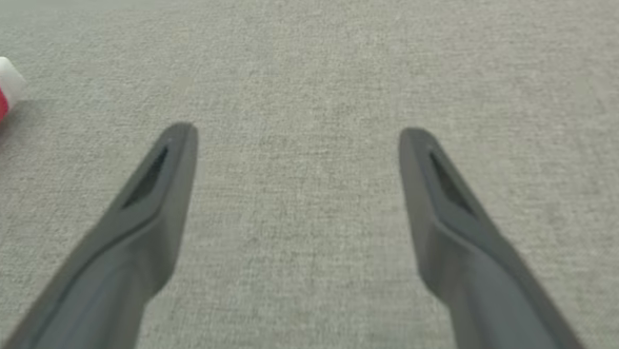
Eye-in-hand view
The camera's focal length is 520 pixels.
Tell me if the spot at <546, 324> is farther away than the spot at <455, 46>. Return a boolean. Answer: False
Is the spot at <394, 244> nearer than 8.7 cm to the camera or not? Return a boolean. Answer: False
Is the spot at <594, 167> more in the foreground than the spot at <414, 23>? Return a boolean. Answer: True
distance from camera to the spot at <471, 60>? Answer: ~23.4 cm
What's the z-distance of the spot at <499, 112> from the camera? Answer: ~20.6 cm
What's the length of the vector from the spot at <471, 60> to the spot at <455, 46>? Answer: ~1.4 cm
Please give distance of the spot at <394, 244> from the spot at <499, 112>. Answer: ~7.6 cm
